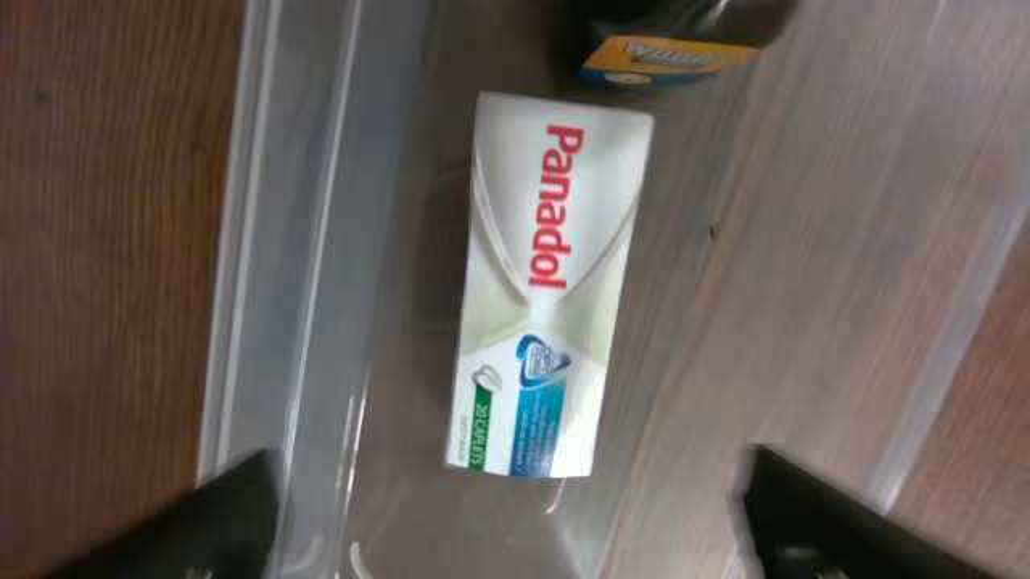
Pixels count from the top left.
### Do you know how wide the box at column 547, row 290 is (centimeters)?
About 4.9 cm

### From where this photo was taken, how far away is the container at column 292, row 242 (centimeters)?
About 19.0 cm

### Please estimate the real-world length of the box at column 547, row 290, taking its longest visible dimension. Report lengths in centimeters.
About 12.2 cm

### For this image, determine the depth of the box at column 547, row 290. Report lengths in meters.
About 0.163 m

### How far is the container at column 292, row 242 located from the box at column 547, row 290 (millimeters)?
About 97 mm

